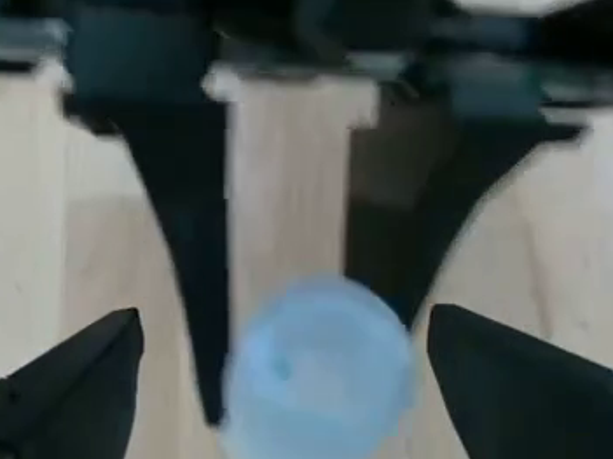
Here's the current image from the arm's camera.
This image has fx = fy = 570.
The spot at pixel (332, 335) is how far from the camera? 98 millimeters
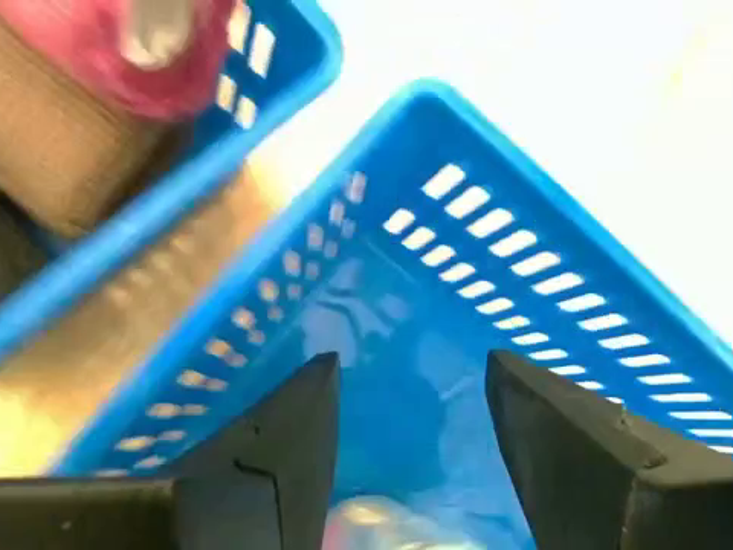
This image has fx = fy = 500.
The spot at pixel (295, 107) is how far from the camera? 89 millimeters
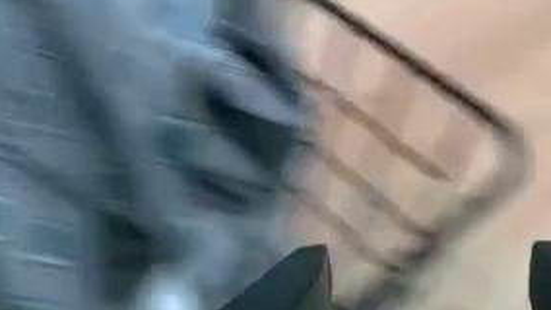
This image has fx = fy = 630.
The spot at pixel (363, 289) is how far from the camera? 285 millimeters
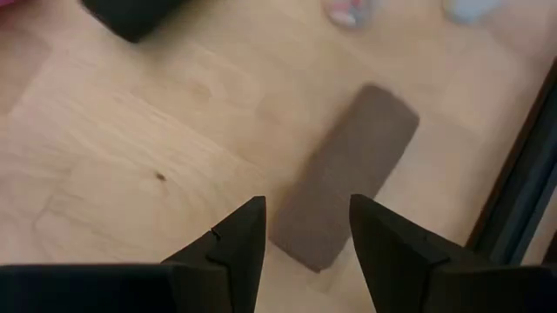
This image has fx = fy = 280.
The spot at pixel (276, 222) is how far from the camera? 165 millimeters
